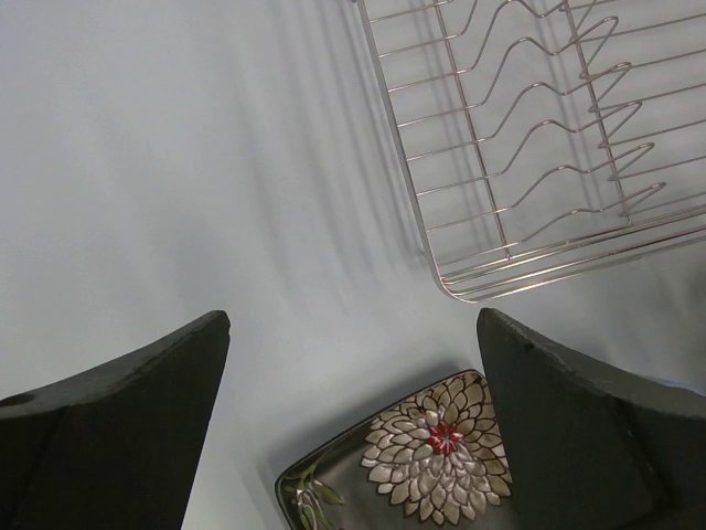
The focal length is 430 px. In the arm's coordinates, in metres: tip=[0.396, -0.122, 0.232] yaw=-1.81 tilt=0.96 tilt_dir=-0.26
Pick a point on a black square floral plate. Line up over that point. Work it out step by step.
Black square floral plate: pixel (423, 464)
Spot straight below the gripper: (344, 308)
Error right in the picture ~ 0.064 m
Error up in the picture ~ -0.129 m
Picture right, in the arm's axes = (cos(yaw), sin(yaw)) = (cos(-1.81), sin(-1.81)) = (-0.237, -0.972)
Picture up, in the arm's axes = (-sin(yaw), cos(yaw)) = (0.972, -0.237)
Move = error right * picture right + error up * picture up = 0.064 * (-0.237, -0.972) + (-0.129) * (0.972, -0.237) = (-0.141, -0.032) m
Goal = tip + move = (0.396, -0.122) + (-0.141, -0.032) = (0.255, -0.154) m
Length of the move = sqrt((-0.141)**2 + (-0.032)**2) = 0.145 m
Lined up already (within 0.02 m)? 0.145 >= 0.02, so no
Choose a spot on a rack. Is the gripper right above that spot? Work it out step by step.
Rack: pixel (547, 120)
Spot straight below the gripper: (344, 308)
Error right in the picture ~ 0.179 m
Error up in the picture ~ 0.164 m
Picture right, in the arm's axes = (cos(yaw), sin(yaw)) = (cos(-1.81), sin(-1.81)) = (-0.237, -0.972)
Picture up, in the arm's axes = (-sin(yaw), cos(yaw)) = (0.972, -0.237)
Move = error right * picture right + error up * picture up = 0.179 * (-0.237, -0.972) + 0.164 * (0.972, -0.237) = (0.117, -0.213) m
Goal = tip + move = (0.396, -0.122) + (0.117, -0.213) = (0.513, -0.335) m
Length of the move = sqrt(0.117**2 + (-0.213)**2) = 0.243 m
Lined up (within 0.02 m)? 0.243 >= 0.02, so no
